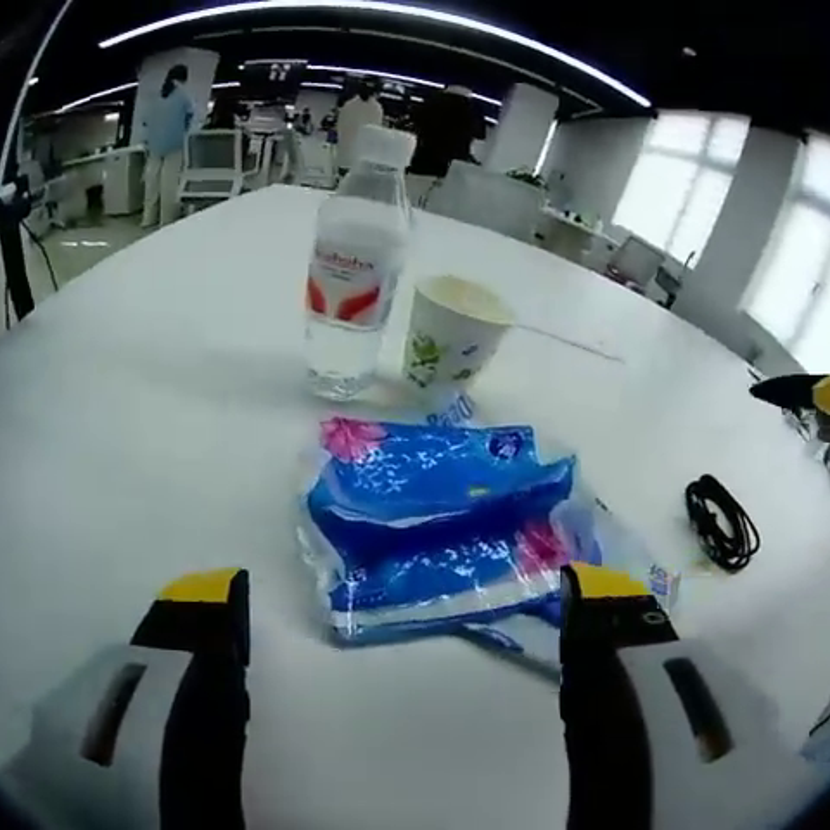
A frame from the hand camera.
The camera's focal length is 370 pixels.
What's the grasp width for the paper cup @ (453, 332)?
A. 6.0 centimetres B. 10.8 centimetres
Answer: A. 6.0 centimetres
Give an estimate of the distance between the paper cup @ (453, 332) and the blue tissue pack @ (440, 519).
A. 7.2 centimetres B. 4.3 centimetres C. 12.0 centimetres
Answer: C. 12.0 centimetres
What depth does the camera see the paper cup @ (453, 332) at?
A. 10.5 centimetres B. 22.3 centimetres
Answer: B. 22.3 centimetres
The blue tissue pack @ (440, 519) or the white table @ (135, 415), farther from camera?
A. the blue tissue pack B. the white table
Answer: B. the white table
